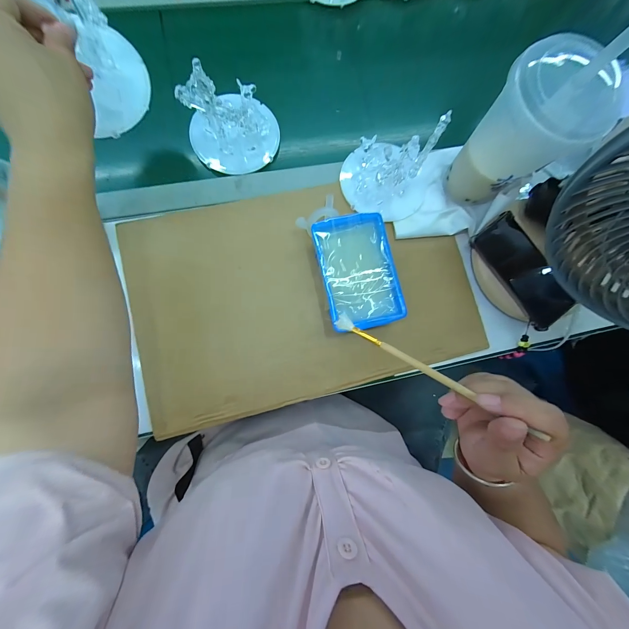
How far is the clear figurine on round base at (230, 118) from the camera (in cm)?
37.8
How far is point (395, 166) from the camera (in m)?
0.340
